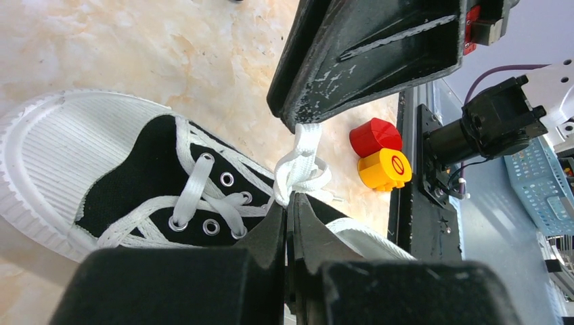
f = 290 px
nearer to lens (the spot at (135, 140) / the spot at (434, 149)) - The spot at (135, 140).
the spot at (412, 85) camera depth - 0.130 m.
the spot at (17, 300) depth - 0.128 m.
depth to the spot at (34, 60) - 0.166 m.
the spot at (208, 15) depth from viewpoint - 0.272 m.
